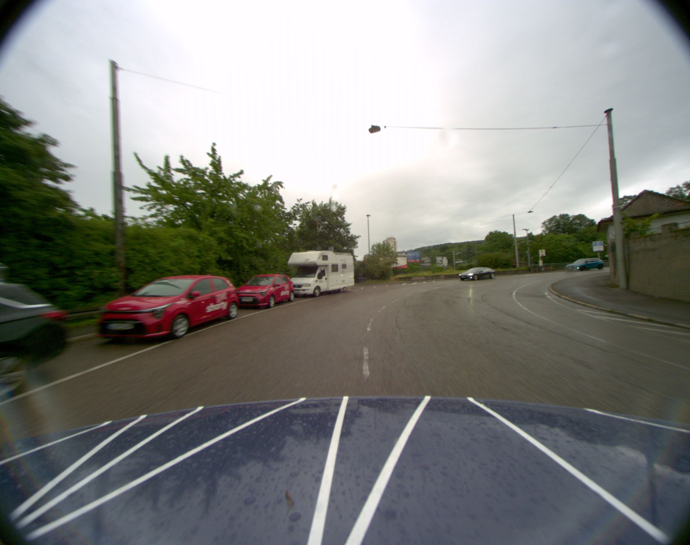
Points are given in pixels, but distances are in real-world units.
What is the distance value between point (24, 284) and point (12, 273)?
1.18ft

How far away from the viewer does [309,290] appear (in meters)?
14.6

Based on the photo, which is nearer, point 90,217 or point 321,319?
point 321,319

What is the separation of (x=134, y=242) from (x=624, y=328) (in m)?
18.1

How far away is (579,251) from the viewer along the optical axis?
55.7 meters

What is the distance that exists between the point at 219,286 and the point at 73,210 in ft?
16.4

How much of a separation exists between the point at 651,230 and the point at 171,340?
964 inches

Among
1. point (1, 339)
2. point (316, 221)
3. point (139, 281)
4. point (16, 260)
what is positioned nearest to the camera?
point (1, 339)

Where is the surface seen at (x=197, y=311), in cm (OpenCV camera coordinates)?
(-388, 95, 630)

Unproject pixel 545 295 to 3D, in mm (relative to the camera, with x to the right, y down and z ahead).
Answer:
(13446, 1346, 16338)

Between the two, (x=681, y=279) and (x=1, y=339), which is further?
(x=681, y=279)

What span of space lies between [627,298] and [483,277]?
15491 millimetres

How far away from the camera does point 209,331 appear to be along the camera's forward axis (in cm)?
703

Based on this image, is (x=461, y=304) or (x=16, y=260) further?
(x=461, y=304)

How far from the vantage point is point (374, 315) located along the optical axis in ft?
33.1

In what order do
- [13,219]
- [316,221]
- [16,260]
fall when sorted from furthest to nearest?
1. [316,221]
2. [16,260]
3. [13,219]

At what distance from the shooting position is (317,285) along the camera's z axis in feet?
49.7

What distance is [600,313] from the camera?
10.0 meters

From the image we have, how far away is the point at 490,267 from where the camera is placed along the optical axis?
37789mm

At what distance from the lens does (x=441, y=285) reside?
86.6ft

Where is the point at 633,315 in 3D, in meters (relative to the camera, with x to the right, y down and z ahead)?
(10.91, 1.53, 9.22)

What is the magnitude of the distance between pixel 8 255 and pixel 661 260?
23456mm

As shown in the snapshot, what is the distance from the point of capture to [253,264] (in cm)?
1606
